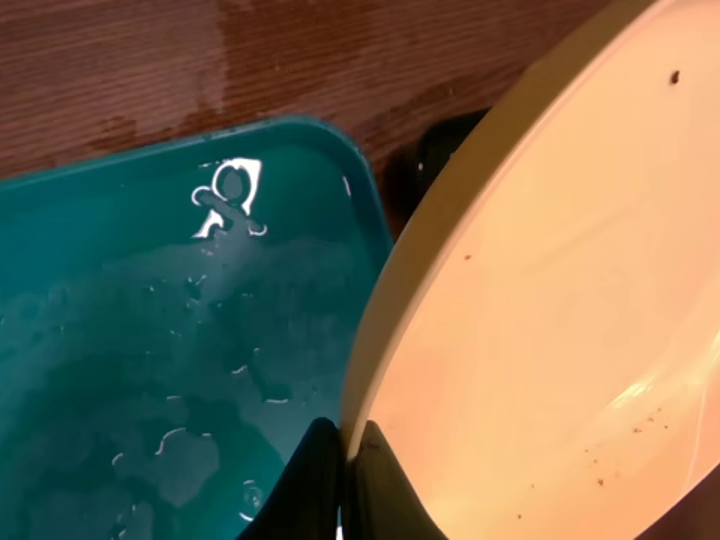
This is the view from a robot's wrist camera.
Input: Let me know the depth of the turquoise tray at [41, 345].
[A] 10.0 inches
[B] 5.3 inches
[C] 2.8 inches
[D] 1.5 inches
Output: A
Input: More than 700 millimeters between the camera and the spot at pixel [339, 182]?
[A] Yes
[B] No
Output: B
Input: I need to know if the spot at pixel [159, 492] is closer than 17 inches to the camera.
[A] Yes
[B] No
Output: A
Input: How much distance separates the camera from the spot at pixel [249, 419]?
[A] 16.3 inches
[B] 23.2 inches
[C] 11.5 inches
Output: C
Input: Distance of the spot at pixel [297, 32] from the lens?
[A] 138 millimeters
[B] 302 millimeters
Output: B
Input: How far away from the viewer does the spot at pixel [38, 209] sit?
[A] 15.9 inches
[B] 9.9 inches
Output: B
